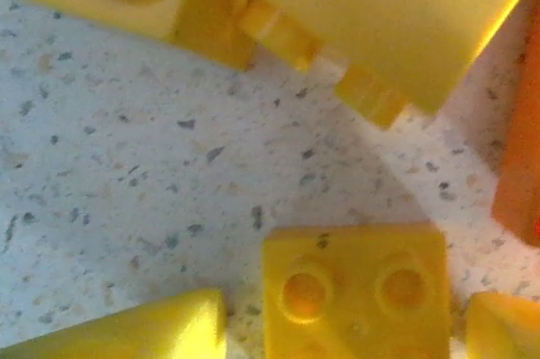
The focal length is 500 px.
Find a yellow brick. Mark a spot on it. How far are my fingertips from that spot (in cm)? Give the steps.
Where the fingertips would meet: at (346, 314), depth ≈ 9.3 cm
Yellow brick: at (358, 325), depth ≈ 8.3 cm
Ahead = object depth - fingertip depth = 8.3 - 9.3 = -1.0 cm
Right of the fingertips ≈ 0.2 cm
Down from the fingertips ≈ -0.2 cm
Straight-line distance = √(ahead² + right² + down²) = √((-1.0)² + 0.2² + (-0.2)²) = 1.0 cm
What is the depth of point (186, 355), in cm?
7.3
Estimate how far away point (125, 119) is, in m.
0.094
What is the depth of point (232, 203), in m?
0.094
